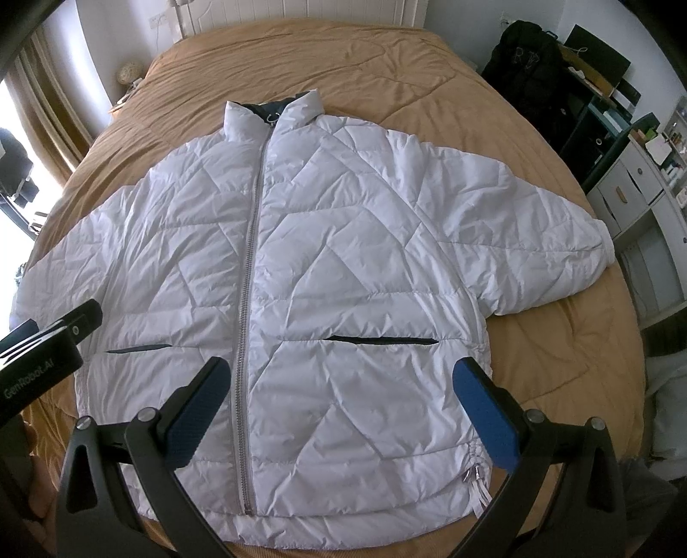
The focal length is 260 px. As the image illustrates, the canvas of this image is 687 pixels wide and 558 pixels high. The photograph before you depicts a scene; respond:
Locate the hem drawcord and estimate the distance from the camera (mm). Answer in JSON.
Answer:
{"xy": [474, 477], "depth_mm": 210}

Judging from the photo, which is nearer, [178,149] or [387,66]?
[178,149]

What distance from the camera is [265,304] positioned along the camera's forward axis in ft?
0.95

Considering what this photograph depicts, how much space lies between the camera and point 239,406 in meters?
0.25

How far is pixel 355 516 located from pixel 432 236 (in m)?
0.34

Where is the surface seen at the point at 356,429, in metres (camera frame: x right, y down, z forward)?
(0.016, 0.138, 0.240)

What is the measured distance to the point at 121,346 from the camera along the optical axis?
10.68 inches

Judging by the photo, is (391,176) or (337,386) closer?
(337,386)

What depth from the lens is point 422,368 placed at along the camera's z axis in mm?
263

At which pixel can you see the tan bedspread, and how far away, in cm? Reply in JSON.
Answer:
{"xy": [558, 343], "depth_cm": 29.4}

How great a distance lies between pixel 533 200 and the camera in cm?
36.3

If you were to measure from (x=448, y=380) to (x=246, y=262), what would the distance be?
0.27m

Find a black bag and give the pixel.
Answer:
[528, 56]

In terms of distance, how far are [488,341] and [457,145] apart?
0.38m

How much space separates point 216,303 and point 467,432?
12.56 inches

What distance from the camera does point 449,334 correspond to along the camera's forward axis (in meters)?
0.27

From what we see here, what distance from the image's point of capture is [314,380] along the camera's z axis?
10.09 inches

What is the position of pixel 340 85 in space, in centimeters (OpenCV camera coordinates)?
(0.2, -52.5, 53.4)

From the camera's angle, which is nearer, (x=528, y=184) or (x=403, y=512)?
(x=403, y=512)

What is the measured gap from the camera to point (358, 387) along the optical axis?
0.26 meters
